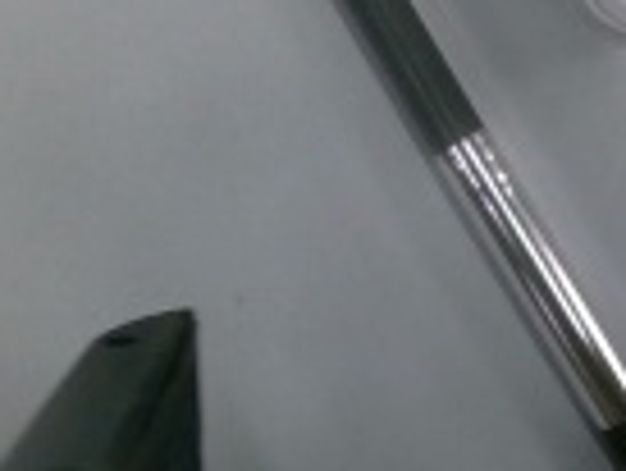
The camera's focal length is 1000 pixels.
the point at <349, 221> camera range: 13.1 centimeters
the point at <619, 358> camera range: 12.7 centimeters
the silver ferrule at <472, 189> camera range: 13.0 centimeters
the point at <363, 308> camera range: 13.1 centimeters
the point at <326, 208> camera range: 13.2 centimeters
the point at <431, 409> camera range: 12.9 centimeters
